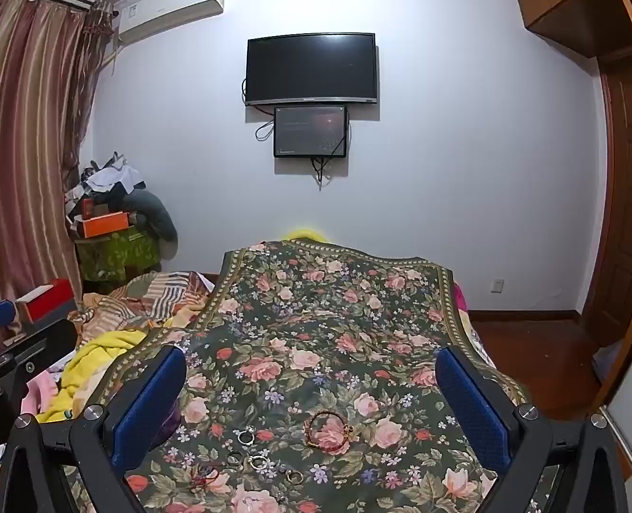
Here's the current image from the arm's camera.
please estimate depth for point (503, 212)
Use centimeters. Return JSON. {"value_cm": 152.4}
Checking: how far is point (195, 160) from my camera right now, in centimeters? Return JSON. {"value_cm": 165.8}
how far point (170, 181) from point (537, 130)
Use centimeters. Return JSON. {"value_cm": 239.0}
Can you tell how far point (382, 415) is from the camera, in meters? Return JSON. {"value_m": 0.343}
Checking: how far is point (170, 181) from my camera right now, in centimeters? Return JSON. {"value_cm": 171.0}
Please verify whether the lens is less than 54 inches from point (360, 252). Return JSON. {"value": true}
